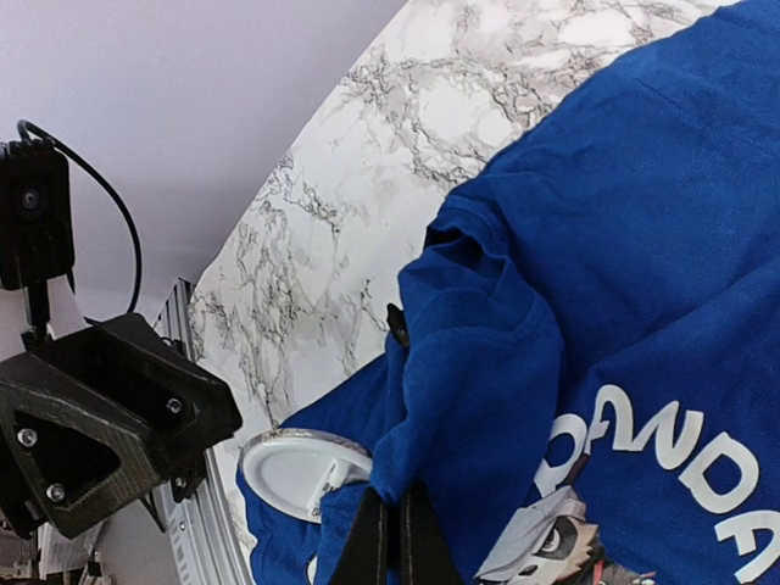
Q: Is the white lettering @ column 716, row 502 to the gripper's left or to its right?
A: right
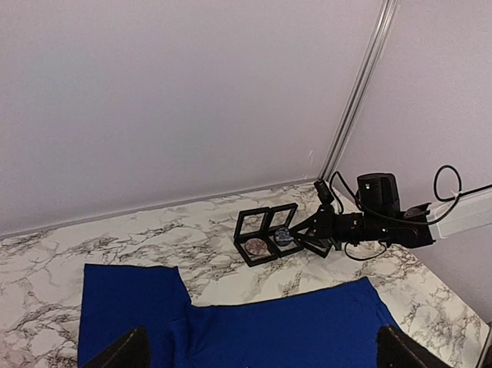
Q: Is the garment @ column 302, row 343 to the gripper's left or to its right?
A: right
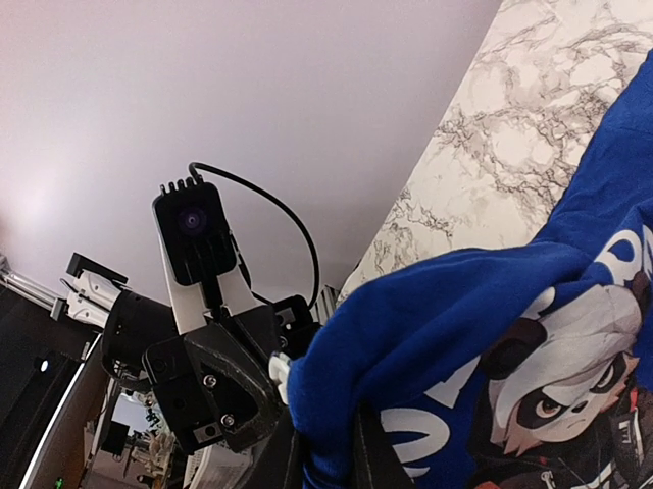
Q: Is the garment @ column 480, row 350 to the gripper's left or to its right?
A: right
